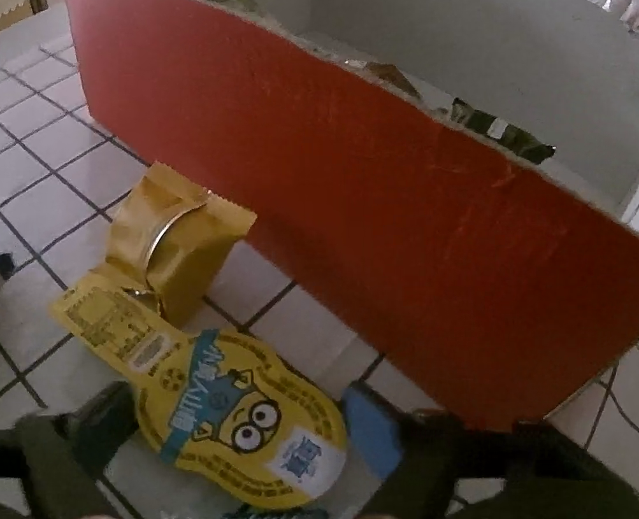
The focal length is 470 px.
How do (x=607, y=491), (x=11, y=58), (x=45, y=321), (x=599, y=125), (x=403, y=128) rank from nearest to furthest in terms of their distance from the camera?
(x=607, y=491) → (x=403, y=128) → (x=45, y=321) → (x=599, y=125) → (x=11, y=58)

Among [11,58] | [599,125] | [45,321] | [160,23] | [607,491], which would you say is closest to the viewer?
[607,491]

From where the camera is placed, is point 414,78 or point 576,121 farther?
point 414,78

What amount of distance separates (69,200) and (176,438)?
13.9 cm

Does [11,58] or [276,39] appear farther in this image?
[11,58]

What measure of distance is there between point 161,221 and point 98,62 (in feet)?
0.34

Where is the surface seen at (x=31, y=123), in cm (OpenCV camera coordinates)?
(-17.6, -8.8, 24.8)

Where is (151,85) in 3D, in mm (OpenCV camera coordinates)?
(-67, -73, 177)

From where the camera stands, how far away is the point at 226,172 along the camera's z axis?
0.18 metres

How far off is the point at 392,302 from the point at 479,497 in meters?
0.07

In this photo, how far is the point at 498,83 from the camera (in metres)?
0.28

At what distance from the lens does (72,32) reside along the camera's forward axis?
0.20 meters

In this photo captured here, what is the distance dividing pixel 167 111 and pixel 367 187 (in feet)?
0.33

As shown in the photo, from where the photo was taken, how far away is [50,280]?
179 mm

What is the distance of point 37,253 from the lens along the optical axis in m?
0.19

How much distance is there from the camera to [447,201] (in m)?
0.11

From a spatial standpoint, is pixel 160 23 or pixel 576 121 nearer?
pixel 160 23

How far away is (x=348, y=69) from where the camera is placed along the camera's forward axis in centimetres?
10.4

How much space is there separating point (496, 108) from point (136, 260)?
25.1 centimetres

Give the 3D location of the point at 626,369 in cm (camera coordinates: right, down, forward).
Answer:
(14.8, 4.9, 18.7)

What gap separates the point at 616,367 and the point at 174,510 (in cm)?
19.5

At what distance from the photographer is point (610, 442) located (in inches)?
6.44

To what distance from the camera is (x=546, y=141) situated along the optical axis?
280mm
